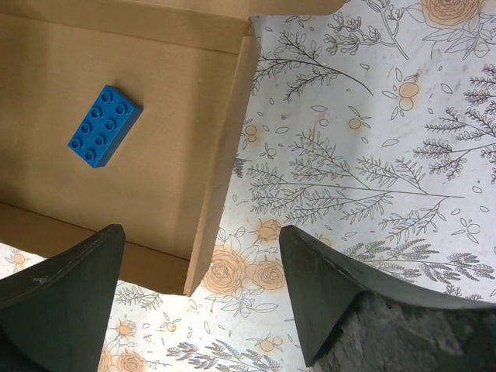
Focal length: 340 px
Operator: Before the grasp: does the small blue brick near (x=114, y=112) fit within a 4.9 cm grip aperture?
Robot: Yes
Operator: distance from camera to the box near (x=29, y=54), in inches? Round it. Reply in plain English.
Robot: The camera sees the box near (x=29, y=54) at a depth of 12 in.
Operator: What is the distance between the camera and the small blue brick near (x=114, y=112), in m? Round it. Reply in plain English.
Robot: Along the camera's viewing axis, the small blue brick near (x=114, y=112) is 0.28 m out.
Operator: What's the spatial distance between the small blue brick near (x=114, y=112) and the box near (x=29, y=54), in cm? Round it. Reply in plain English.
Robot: The real-world distance between the small blue brick near (x=114, y=112) and the box near (x=29, y=54) is approximately 11 cm.
